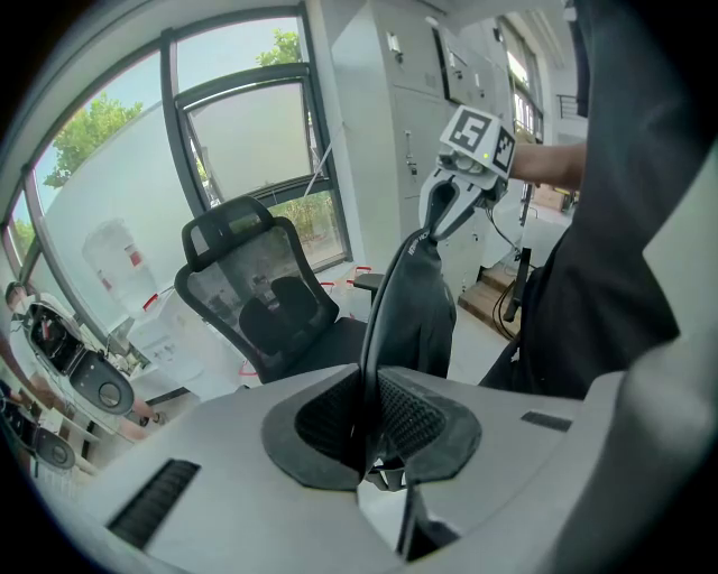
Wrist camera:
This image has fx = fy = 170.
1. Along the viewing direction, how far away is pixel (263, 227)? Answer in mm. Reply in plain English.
The depth of pixel (263, 227) is 600 millimetres.
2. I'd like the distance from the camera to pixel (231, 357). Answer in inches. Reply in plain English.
Looking through the camera, pixel (231, 357) is about 33.9 inches away.
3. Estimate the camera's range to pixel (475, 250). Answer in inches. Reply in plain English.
Measured from the camera, pixel (475, 250) is 44.2 inches away.
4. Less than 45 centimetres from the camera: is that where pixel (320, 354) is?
no
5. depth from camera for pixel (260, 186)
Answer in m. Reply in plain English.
From the lens, pixel (260, 186) is about 1.087 metres away.
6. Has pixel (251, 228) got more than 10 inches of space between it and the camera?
yes
